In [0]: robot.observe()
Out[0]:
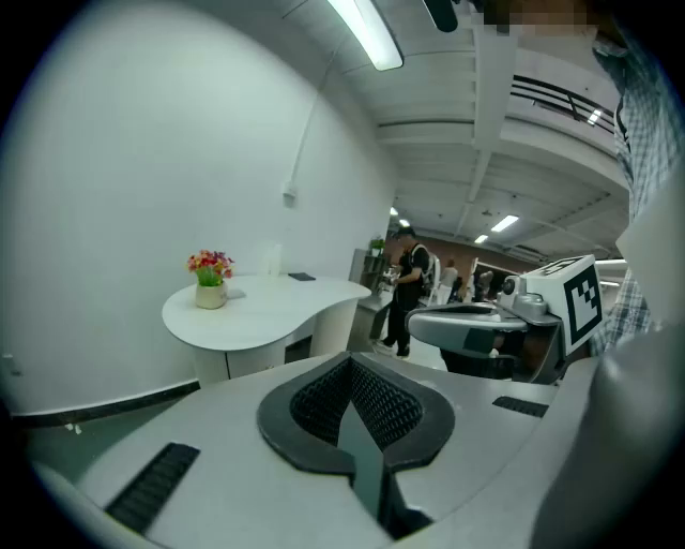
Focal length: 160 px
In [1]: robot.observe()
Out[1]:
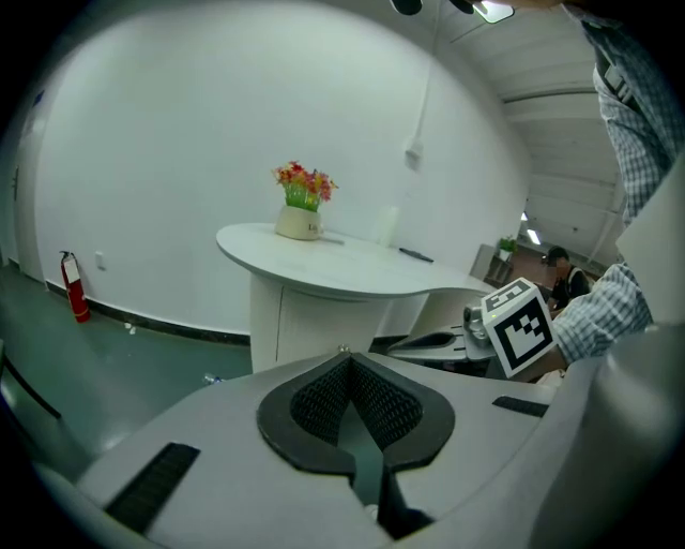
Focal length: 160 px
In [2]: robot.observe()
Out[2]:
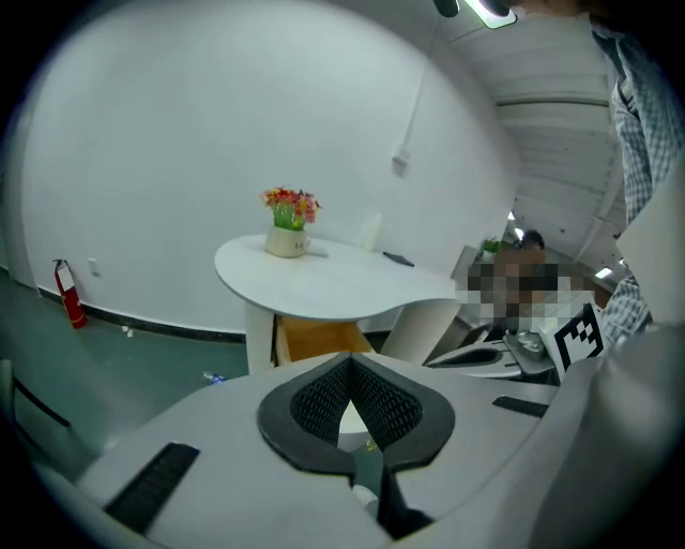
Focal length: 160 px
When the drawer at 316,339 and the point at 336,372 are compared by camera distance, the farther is the drawer at 316,339.
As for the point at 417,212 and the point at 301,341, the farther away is the point at 417,212.
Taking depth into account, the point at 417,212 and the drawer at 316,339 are 96 centimetres apart.
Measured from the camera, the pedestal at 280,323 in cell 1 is 31 centimetres away.
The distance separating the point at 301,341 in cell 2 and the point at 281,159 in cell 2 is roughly 75 centimetres.
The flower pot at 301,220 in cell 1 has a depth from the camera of 39 centimetres.
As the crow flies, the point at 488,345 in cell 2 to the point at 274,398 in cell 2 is 24 centimetres.
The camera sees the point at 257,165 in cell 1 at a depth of 57 centimetres.
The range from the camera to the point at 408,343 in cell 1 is 20 centimetres.
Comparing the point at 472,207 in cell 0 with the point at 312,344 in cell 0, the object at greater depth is the point at 472,207 in cell 0.
